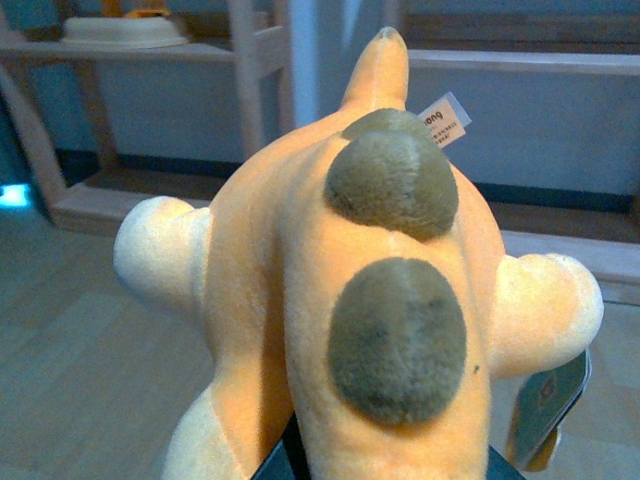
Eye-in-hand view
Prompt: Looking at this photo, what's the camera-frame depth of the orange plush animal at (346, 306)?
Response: Estimated at 6.2 centimeters.

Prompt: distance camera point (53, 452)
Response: I'd estimate 66.2 centimeters.

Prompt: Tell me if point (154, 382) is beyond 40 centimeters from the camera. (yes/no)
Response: yes

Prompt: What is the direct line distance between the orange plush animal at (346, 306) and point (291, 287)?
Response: I'd say 1.2 centimeters.

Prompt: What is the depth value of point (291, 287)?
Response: Estimated at 7.1 centimeters.

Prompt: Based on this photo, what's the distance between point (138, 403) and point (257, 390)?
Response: Looks like 73.2 centimeters.

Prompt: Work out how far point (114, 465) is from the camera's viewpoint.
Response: It's about 64.2 centimeters away.

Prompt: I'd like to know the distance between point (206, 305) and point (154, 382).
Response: Straight line: 73.5 centimeters.

